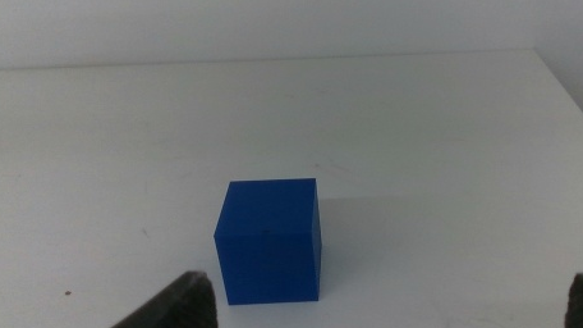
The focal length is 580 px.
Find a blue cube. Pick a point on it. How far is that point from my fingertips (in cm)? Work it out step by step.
Where the fingertips would meet: at (389, 315), depth ≈ 11.9 cm
Blue cube: at (269, 240), depth ≈ 29.7 cm
Forward = object depth - fingertip depth = 29.7 - 11.9 = 17.8 cm
Right of the fingertips ≈ -5.1 cm
Down from the fingertips ≈ 0.9 cm
Distance = √(forward² + right² + down²) = √(17.8² + (-5.1)² + 0.9²) = 18.5 cm
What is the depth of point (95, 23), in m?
0.61
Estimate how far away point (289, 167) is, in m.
0.44
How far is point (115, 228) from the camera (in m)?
0.38
